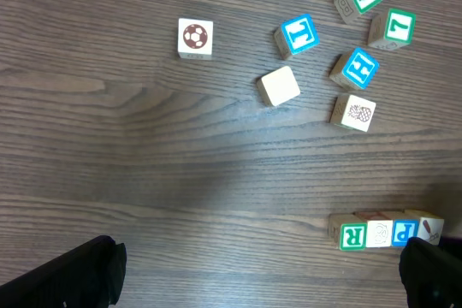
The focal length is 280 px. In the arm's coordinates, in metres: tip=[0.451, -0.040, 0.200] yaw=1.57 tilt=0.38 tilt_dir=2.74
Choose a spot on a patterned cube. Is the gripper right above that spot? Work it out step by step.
Patterned cube: at (296, 35)
Spot straight below the gripper: (222, 165)
Offset right in the picture ≈ 0.068 m
Offset up in the picture ≈ 0.128 m
Picture right, in the arm's axes = (cos(yaw), sin(yaw)) = (cos(1.57), sin(1.57)) = (0.001, 1.000)
Picture up, in the arm's axes = (-sin(yaw), cos(yaw)) = (-1.000, 0.001)
Move = offset right * picture right + offset up * picture up = 0.068 * (0.001, 1.000) + 0.128 * (-1.000, 0.001) = (-0.128, 0.068) m
Target = tip + move = (0.451, -0.040) + (-0.128, 0.068) = (0.323, 0.028) m
Length of the move = sqrt((-0.128)^2 + 0.068^2) = 0.145 m
Lined up (within 0.02 m)? 0.145 >= 0.02, so no
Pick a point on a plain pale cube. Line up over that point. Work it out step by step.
Plain pale cube: at (277, 84)
Spot straight below the gripper: (222, 165)
Offset right in the picture ≈ 0.051 m
Offset up in the picture ≈ 0.082 m
Picture right, in the arm's axes = (cos(yaw), sin(yaw)) = (cos(1.57), sin(1.57)) = (0.001, 1.000)
Picture up, in the arm's axes = (-sin(yaw), cos(yaw)) = (-1.000, 0.001)
Move = offset right * picture right + offset up * picture up = 0.051 * (0.001, 1.000) + 0.082 * (-1.000, 0.001) = (-0.082, 0.051) m
Target = tip + move = (0.451, -0.040) + (-0.082, 0.051) = (0.369, 0.011) m
Length of the move = sqrt((-0.082)^2 + 0.051^2) = 0.097 m
Already lined up (within 0.02 m)? 0.097 >= 0.02, so no
